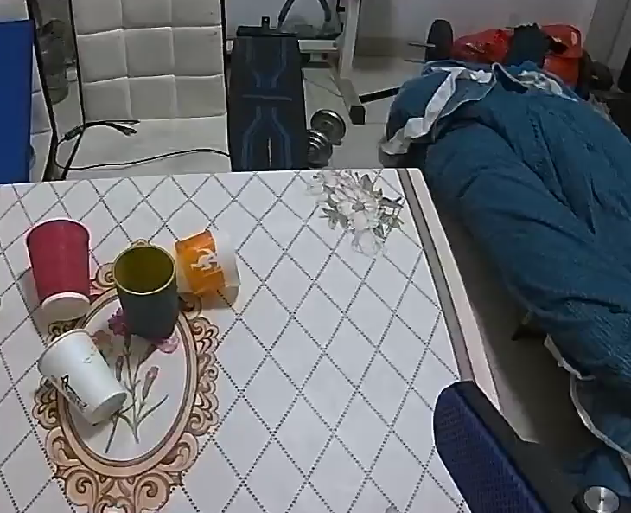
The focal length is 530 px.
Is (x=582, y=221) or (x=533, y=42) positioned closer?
(x=582, y=221)

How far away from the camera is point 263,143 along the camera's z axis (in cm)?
178.6

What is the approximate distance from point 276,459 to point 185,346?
175mm

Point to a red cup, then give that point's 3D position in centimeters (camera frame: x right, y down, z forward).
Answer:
(60,270), at (-30.3, 1.9, 58.4)

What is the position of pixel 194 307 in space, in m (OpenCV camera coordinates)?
(-0.149, 0.064, 0.652)

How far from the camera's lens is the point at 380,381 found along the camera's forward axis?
0.621 meters

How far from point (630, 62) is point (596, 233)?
6.852 ft

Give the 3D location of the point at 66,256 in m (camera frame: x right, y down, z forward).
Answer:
(-0.300, 0.002, 0.595)

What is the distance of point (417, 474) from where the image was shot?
549 mm

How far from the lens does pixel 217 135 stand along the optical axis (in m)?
1.350

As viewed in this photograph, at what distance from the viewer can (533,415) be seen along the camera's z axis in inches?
54.52

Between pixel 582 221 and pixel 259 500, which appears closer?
pixel 259 500

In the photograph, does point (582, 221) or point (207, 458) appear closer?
point (207, 458)

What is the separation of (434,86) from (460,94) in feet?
0.386

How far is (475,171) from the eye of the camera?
158.0 cm

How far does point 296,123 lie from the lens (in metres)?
1.859

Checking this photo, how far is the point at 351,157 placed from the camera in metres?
2.017

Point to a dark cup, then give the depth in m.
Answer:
(146,291), 0.591 m

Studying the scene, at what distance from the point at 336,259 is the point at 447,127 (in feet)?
3.879

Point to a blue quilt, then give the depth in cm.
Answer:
(589, 268), 122.5 cm
